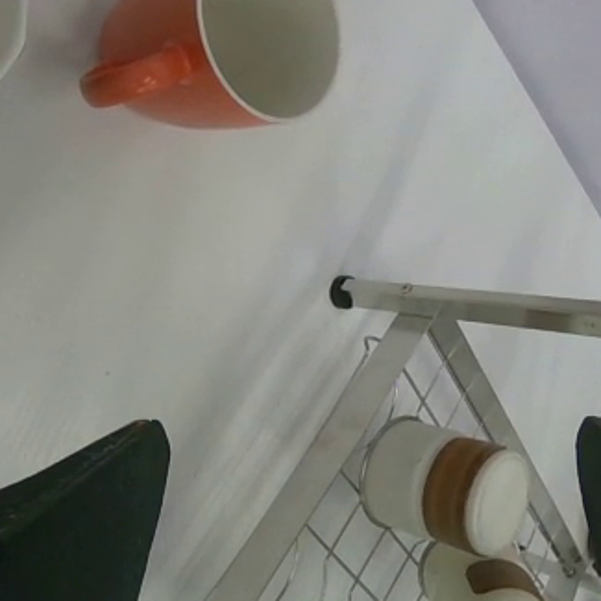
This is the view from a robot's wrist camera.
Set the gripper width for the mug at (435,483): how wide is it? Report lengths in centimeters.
About 6.5cm
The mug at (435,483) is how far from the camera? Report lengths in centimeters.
About 43.0cm
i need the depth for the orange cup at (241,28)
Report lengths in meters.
About 0.361m
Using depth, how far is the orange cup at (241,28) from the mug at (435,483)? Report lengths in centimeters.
About 27.1cm
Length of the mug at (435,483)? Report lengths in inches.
About 4.1in
